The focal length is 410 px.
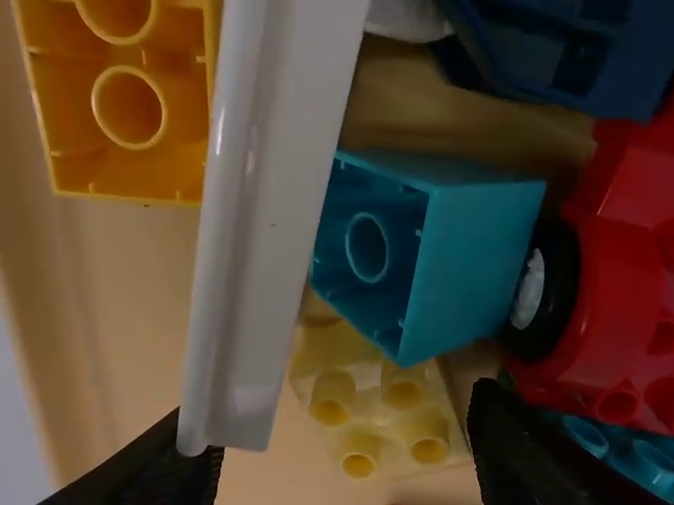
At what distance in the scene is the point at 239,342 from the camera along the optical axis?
6.4 centimetres

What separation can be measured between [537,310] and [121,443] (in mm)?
134

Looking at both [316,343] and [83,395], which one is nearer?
[316,343]

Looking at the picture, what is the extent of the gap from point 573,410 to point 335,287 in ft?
0.17

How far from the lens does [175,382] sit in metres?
0.12

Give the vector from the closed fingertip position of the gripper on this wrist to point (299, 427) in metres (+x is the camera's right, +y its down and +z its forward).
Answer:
(-0.015, 0.018, 0.029)

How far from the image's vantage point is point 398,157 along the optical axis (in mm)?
81

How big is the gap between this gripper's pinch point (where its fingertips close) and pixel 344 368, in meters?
0.008

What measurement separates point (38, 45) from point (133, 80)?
0.01 meters

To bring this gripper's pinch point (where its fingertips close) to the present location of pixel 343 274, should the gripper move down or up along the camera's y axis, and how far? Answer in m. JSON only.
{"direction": "up", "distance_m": 0.031}

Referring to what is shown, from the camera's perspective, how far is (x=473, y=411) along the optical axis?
0.09 m

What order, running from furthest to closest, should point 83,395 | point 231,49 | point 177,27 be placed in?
point 83,395, point 177,27, point 231,49

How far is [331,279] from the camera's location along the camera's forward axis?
85mm

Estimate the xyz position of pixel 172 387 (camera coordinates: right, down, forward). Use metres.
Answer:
(-0.052, 0.040, 0.123)

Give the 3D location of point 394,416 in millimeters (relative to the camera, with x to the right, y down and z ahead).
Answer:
(11, 37, 95)

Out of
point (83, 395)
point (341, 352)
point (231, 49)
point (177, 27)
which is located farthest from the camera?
point (83, 395)

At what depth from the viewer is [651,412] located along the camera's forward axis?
0.07m

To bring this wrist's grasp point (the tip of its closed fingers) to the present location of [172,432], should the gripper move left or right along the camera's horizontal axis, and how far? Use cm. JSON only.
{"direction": "left", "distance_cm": 3.0}

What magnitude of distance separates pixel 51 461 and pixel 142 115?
12.2 centimetres

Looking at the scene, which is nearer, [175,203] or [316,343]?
[175,203]

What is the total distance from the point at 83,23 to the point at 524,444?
106 mm

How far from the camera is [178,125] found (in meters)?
0.07

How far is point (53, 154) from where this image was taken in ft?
0.24

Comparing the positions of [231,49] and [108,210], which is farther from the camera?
[108,210]

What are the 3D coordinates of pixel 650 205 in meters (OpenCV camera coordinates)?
(0.051, -0.009, 0.068)

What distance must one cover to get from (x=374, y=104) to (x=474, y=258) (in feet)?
0.13

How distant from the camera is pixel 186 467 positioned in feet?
0.24
